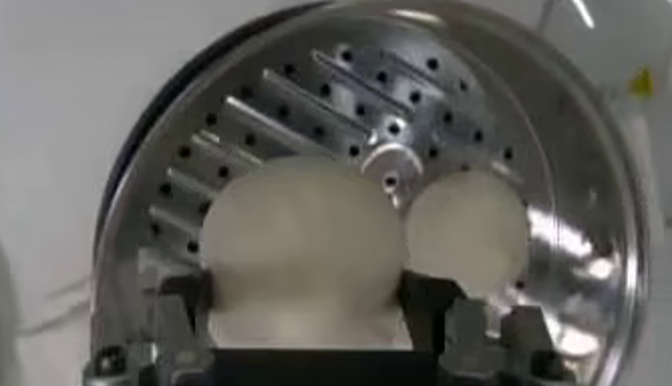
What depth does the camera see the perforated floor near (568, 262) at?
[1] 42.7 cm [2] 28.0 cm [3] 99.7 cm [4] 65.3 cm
1
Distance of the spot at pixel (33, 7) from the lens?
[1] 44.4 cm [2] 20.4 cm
1
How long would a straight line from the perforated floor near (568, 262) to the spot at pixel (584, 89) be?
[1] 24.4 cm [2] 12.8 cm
2
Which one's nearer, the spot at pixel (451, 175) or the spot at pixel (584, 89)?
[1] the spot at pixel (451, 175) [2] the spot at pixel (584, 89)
2
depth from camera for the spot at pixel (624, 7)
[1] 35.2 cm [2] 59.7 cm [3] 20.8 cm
2
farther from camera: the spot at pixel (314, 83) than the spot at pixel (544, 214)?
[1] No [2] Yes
1
